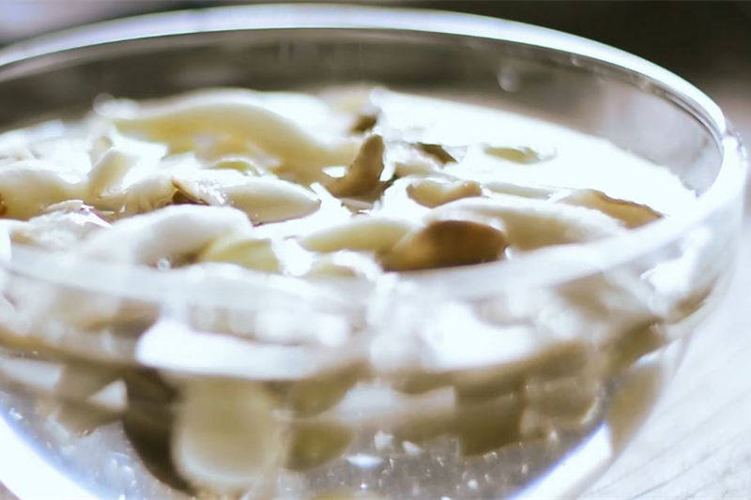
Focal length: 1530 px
The distance from pixel (44, 324) to the brown nut piece @ (446, 246) is 2.5 inches.
The estimated depth of the brown nut piece @ (446, 246) from the camera is 9.7 inches.
Between pixel (467, 234) and pixel (500, 295), the distance is 1.3 inches.
